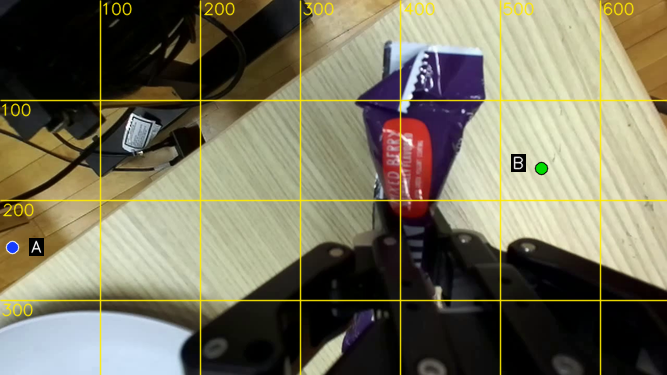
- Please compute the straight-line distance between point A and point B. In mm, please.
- 1333 millimetres
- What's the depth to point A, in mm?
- 1061 millimetres
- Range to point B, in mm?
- 216 millimetres
